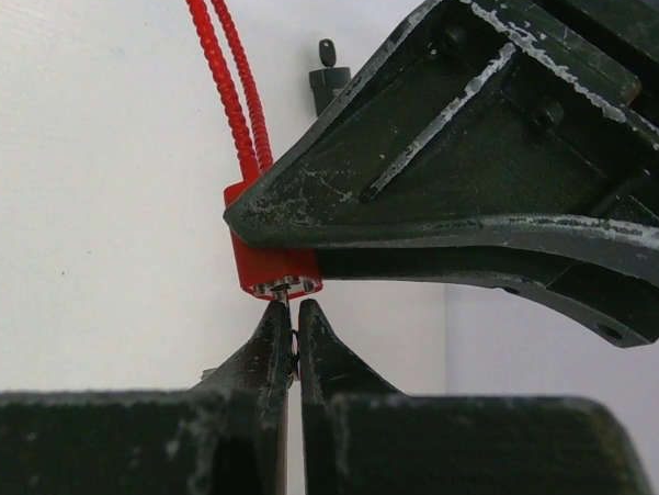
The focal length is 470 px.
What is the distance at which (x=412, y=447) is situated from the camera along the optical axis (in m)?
0.032

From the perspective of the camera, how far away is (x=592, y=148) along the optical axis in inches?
4.31

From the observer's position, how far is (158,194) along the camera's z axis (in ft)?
1.167

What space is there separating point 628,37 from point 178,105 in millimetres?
330

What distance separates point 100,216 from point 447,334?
603mm

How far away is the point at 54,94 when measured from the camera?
0.968ft

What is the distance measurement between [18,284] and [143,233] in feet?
0.303

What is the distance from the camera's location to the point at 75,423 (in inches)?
1.27

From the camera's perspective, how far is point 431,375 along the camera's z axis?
0.730 m

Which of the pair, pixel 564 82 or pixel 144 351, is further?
pixel 144 351

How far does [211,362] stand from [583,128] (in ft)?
1.151

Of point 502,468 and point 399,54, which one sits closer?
point 502,468

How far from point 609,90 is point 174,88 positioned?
33.6 centimetres

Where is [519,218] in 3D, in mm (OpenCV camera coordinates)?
(41, -6, 106)

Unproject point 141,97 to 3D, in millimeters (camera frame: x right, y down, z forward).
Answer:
(-141, -113, 344)

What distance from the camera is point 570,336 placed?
2.230ft

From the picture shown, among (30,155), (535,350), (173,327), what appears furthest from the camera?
(535,350)

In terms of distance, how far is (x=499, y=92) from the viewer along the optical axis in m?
0.116

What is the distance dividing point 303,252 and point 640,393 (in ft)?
2.198

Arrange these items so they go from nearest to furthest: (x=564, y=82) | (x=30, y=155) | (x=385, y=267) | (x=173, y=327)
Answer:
(x=564, y=82), (x=385, y=267), (x=30, y=155), (x=173, y=327)

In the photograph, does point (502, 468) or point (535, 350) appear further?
point (535, 350)

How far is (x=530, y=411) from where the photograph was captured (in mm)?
35

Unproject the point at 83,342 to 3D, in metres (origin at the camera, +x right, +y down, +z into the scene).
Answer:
(-0.169, 0.065, 0.311)
